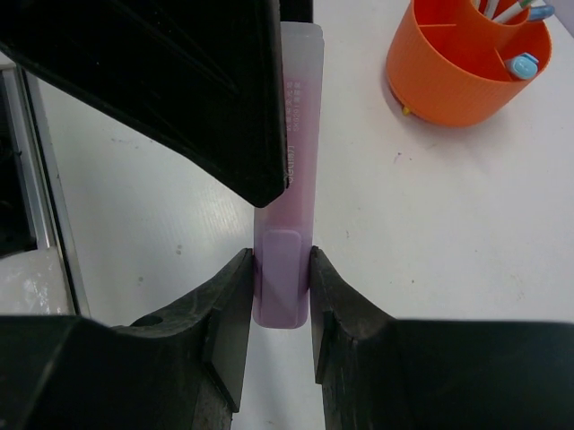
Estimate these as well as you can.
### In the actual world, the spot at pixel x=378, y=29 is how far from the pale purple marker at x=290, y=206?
41.9 centimetres

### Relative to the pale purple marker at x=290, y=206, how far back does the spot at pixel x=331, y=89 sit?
27.7 centimetres

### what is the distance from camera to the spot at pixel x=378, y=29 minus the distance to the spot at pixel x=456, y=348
42.8 centimetres

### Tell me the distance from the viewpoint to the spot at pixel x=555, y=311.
35.1 centimetres

